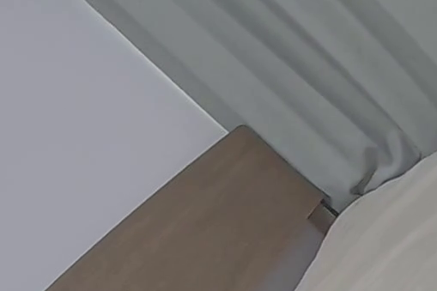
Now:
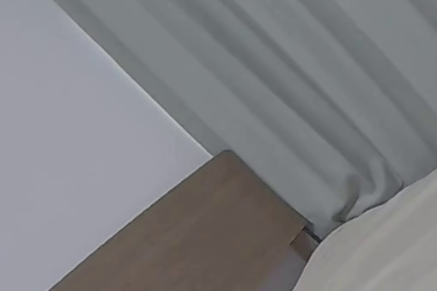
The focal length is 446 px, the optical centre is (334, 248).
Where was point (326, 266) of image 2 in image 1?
[345, 238]
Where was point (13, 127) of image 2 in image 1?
[28, 108]
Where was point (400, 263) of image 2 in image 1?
[421, 232]
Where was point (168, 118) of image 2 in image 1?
[183, 94]
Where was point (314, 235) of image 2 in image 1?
[332, 209]
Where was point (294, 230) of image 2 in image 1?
[311, 203]
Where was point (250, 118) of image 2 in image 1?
[265, 93]
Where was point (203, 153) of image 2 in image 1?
[219, 128]
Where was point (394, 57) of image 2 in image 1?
[410, 28]
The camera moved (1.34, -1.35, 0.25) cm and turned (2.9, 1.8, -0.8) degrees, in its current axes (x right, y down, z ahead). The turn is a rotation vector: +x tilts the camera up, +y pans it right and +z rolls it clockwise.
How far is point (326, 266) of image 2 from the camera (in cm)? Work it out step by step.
Match in image 1: (345, 238)
Lens distortion: small
Without the rotation = (345, 238) rotated by (-2.9, -1.8, 0.8) degrees = (331, 261)
Parallax in x = 331 - 326 = 5 px, too small to triangulate
Estimated depth: about 125.1 cm
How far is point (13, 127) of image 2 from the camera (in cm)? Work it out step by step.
Match in image 1: (28, 108)
Lens distortion: too large to triangulate
Estimated depth: about 112.7 cm
